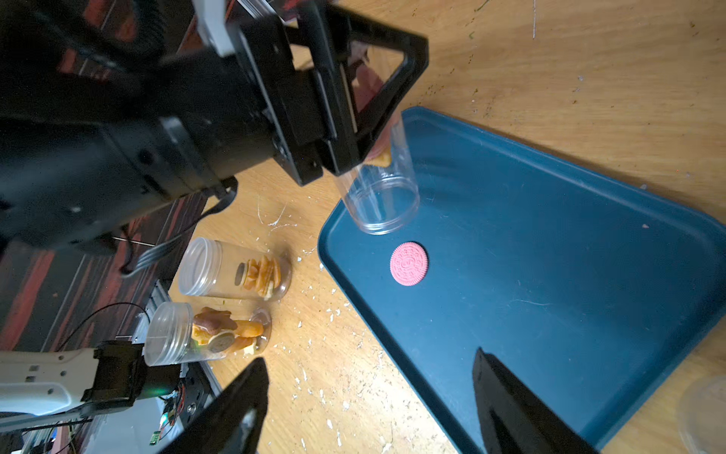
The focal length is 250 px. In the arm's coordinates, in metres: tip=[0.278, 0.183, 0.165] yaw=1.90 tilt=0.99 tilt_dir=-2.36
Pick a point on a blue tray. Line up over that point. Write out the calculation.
Blue tray: at (550, 255)
Where the gripper would land: (470, 353)
Error right in the image: about 0.072 m
Error up in the image: about 0.068 m
Image right, in the arm's axes = (cos(yaw), sin(yaw)) = (cos(1.90), sin(1.90)) = (-0.323, 0.946)
Image up, in the arm's axes = (-sin(yaw), cos(yaw)) = (-0.946, -0.323)
Move = error right * image right + error up * image up = 0.072 * (-0.323, 0.946) + 0.068 * (-0.946, -0.323) = (-0.088, 0.046) m
Goal = tip + move = (0.278, 0.183) + (-0.088, 0.046) = (0.190, 0.229) m
Length of the move = sqrt((-0.088)^2 + 0.046^2) = 0.099 m
Already lined up (within 0.02 m)? 0.099 >= 0.02, so no
